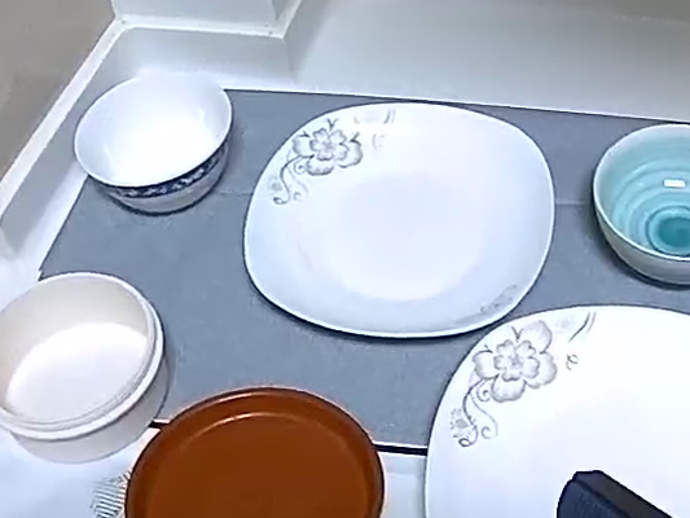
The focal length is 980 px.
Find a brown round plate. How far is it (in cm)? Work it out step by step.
Pixel: (255, 495)
Edges: (123, 498), (383, 498)
Size in the image = 383 − 123 = 260 px
True size ≈ 15.4 cm
Distance from the camera = focal length × true size ÷ size in the image = 980 × 15.4 ÷ 260 = 58.0 cm
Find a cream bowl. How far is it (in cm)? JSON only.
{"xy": [67, 365], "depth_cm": 64.4}
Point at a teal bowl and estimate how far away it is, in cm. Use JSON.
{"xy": [682, 203], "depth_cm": 62.8}
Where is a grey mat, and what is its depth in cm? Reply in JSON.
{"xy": [210, 320], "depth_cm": 65.3}
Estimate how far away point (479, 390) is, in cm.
57.5
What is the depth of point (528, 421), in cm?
56.3
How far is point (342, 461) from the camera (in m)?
0.57
